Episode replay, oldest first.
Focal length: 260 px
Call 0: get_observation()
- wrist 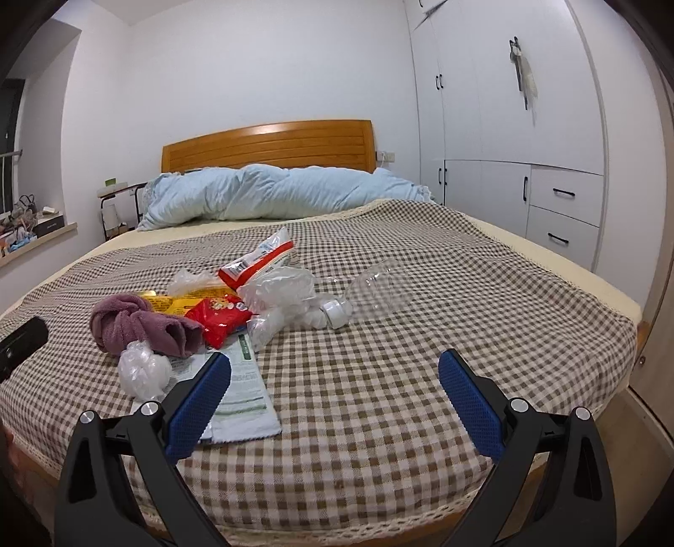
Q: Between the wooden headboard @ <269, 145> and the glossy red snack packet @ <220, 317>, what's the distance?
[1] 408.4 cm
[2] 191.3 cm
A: [2]
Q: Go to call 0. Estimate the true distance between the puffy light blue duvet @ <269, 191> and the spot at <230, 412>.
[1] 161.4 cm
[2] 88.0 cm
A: [2]
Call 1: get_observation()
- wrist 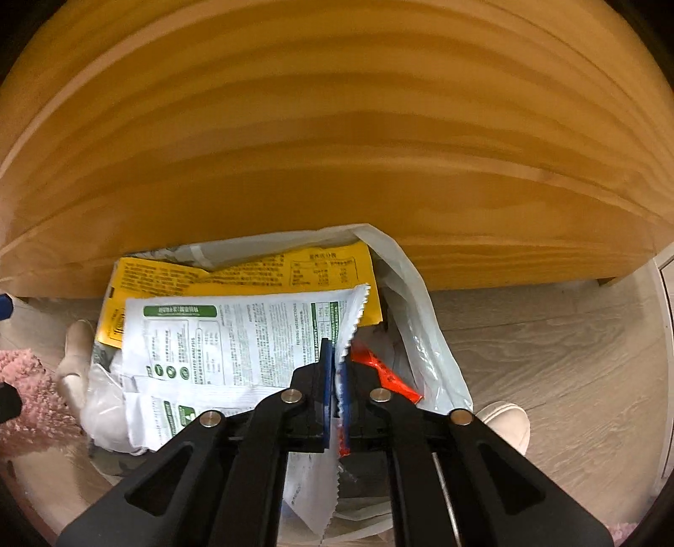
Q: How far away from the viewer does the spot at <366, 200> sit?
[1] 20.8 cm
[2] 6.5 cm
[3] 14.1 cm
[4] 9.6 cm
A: [3]
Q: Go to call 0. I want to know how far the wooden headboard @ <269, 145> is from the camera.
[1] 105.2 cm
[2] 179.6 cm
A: [2]
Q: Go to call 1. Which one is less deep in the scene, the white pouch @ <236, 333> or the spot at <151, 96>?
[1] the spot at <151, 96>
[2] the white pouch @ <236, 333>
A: [1]
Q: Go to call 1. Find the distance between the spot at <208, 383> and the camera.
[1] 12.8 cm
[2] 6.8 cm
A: [1]
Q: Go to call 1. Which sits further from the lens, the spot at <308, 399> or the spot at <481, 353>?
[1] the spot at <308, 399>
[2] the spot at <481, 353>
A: [2]
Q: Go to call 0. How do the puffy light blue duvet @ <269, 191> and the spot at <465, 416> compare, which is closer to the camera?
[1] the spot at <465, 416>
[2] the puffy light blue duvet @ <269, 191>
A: [1]
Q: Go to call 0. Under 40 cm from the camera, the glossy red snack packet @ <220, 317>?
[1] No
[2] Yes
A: [2]
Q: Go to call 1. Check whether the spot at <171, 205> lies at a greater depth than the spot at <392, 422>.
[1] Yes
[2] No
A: [1]
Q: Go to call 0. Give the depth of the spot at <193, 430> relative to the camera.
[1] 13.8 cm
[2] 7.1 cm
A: [2]
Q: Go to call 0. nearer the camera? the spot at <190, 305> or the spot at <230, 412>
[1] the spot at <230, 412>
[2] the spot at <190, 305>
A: [1]
